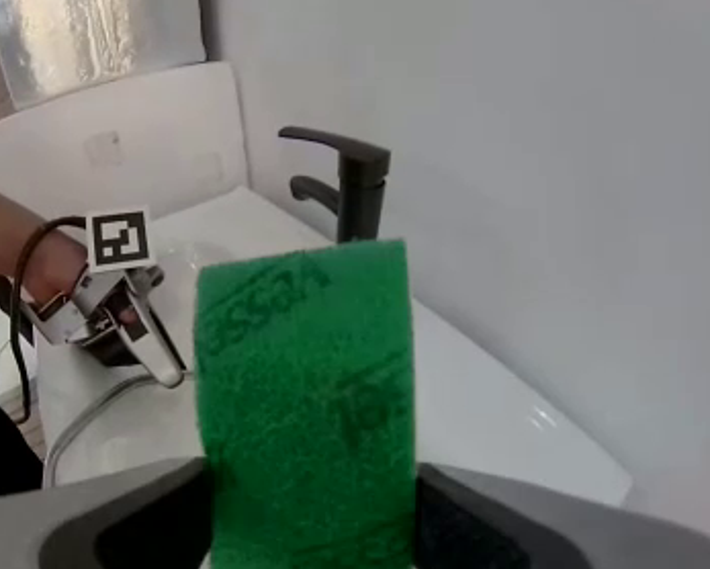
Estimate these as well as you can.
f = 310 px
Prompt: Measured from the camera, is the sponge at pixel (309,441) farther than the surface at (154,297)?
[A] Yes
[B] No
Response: B

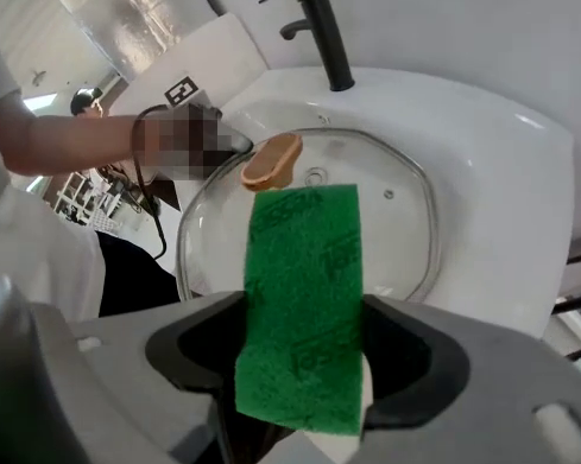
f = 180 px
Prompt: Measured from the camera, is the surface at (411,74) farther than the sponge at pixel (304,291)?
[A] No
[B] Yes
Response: B

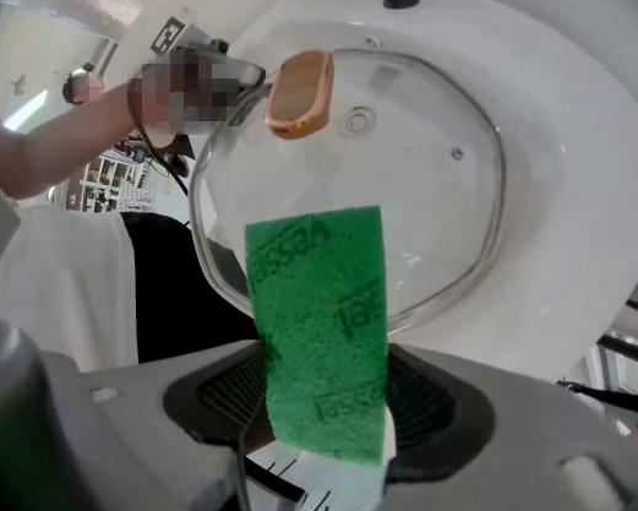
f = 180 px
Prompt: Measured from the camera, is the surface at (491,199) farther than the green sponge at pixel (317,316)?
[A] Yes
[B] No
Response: A

